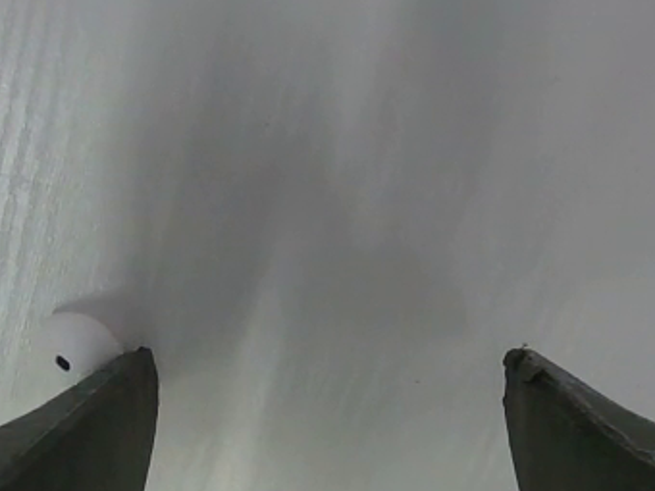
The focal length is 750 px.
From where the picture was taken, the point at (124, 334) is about 150 millimeters away.
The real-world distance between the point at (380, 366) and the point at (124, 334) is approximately 53 millimeters.
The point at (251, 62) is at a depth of 140 millimeters.
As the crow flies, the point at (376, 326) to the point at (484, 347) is 25 millimeters.
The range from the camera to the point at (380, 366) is 160 millimeters.
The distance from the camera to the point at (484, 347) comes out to 162 millimeters.
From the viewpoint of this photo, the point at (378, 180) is 149 millimeters away.
